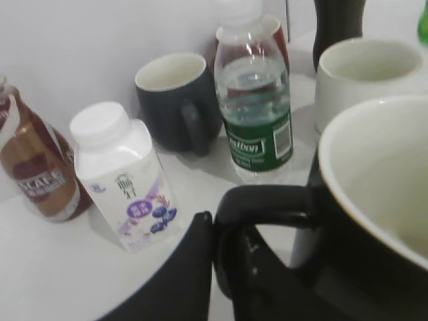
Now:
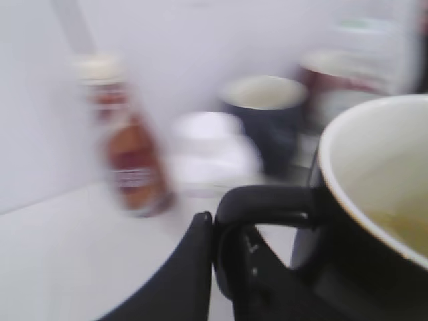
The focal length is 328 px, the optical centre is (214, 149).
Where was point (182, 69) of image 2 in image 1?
[80, 59]
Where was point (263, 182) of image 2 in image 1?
[187, 160]
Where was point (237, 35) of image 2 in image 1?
[134, 16]
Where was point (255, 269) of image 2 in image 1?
on the gripper
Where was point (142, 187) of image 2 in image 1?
[56, 191]
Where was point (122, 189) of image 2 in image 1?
[35, 197]
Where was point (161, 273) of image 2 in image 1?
on the gripper
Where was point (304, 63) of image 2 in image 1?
[212, 35]
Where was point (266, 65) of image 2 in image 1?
[173, 43]
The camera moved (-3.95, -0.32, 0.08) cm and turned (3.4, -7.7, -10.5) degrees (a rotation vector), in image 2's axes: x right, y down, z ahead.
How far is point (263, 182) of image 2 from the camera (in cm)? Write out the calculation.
Match in image 1: (187, 160)
Lens distortion: small
With the camera's turn undone = (187, 160) rotated by (-3.4, 7.7, 10.5) degrees = (228, 178)
Disparity in x = 228 − 263 = -35 px
Pixels from centre = 228 − 214 = 14 px
Depth = (focal length × move right − pixels from centre × move ahead) ÷ disparity = (328 × (-3.95) − 14 × 0.08) ÷ (-35) = (-1295.6 − 1.12) ÷ (-35) = -1296.72 ÷ (-35) = 37.0 cm
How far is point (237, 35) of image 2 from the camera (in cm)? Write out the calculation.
Match in image 1: (134, 16)
Lens distortion: small
With the camera's turn undone = (134, 16) rotated by (-3.4, 7.7, 10.5) degrees = (203, 32)
Disparity in x = 203 − 237 = -34 px
Pixels from centre = 203 − 214 = -11 px
Depth = (focal length × move right − pixels from centre × move ahead) ÷ disparity = (328 × (-3.95) − (-11) × 0.08) ÷ (-34) = (-1295.6 − (-0.88)) ÷ (-34) = -1294.72 ÷ (-34) = 38.1 cm
